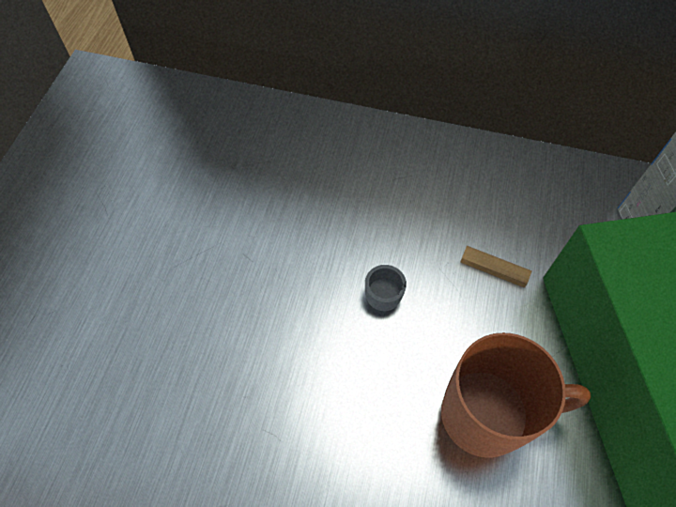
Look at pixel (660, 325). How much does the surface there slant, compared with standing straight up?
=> Roughly 90 degrees.
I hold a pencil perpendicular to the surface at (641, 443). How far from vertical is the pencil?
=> Roughly 90 degrees.
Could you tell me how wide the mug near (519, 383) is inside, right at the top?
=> Roughly 7.5 cm.
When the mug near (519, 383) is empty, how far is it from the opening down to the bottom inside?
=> Roughly 8.3 cm.
